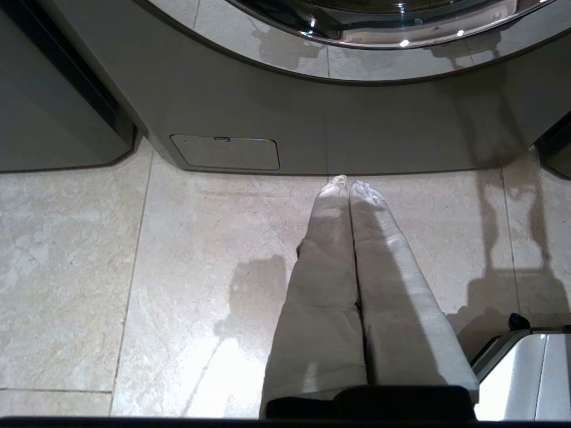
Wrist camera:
### how far away is the spot at pixel 149,96 from the camera in this shot
Give it in cm.
The spot at pixel 149,96 sits about 50.0 cm away.

### Give the depth of the spot at pixel 536,108 relative to the camera. Give it in cm.
Around 50.9 cm.

### Please compute the straight-line distance between the spot at pixel 68,33 and the spot at pixel 536,108. Give it in cm.
Best guess: 57.7 cm.

